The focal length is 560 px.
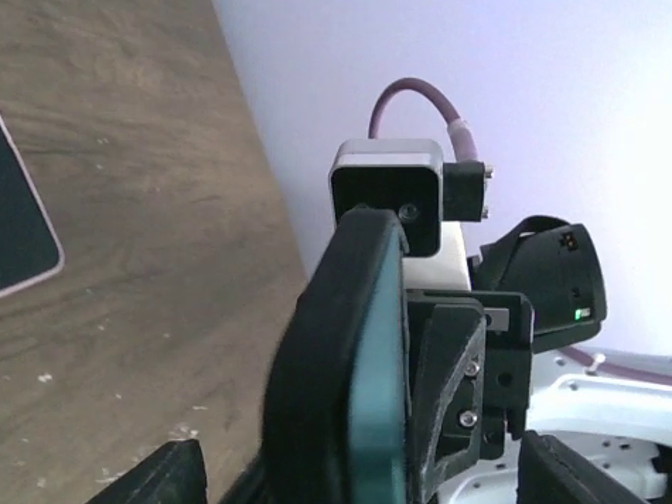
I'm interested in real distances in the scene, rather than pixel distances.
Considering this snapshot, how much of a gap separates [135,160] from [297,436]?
46.4 cm

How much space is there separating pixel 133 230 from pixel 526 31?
56.1 cm

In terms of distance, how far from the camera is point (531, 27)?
2.364ft

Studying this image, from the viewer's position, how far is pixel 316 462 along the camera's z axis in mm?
77

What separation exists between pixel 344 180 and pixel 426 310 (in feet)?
0.194

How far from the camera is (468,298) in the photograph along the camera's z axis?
9.17 inches

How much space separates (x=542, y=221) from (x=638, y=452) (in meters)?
0.240

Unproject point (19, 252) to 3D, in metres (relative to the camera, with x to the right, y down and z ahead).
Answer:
(-0.190, 0.001, 0.338)

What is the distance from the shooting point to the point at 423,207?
0.692 feet

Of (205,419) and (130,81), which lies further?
(130,81)

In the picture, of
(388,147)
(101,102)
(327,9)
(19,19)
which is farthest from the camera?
(327,9)

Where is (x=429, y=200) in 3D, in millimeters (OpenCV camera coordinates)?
(35, -19, 209)

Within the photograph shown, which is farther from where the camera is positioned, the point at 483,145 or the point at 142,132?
the point at 483,145

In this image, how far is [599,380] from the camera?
37.0cm

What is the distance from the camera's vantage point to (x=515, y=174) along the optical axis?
2.460 feet

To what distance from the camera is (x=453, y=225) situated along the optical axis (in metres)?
0.231

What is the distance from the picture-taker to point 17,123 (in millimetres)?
383

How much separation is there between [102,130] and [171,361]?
19.8 centimetres

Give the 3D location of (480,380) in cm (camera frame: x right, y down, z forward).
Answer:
(5.7, 5.1, 21.5)

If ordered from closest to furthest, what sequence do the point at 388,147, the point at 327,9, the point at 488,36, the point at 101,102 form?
the point at 388,147, the point at 101,102, the point at 488,36, the point at 327,9

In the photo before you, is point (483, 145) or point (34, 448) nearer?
point (34, 448)

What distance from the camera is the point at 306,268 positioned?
2.754ft

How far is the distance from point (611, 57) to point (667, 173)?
166 mm
